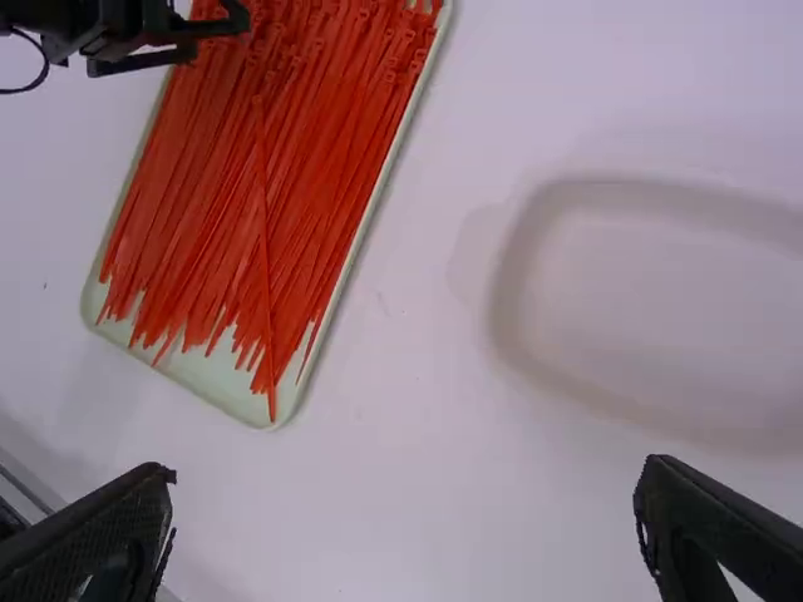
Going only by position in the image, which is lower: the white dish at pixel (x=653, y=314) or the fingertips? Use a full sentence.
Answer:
In the image, the fingertips appear lower than the white dish at pixel (x=653, y=314).
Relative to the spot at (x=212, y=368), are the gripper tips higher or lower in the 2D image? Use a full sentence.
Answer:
The gripper tips are lower in the 2D image.
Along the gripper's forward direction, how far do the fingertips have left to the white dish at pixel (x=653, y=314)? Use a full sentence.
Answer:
The fingertips would come level with the white dish at pixel (x=653, y=314) after a forward move of 193 millimetres.
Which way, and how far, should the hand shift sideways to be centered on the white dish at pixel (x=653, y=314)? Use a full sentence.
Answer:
To line the gripper up with the white dish at pixel (x=653, y=314), it needs to move 148 millimetres right.
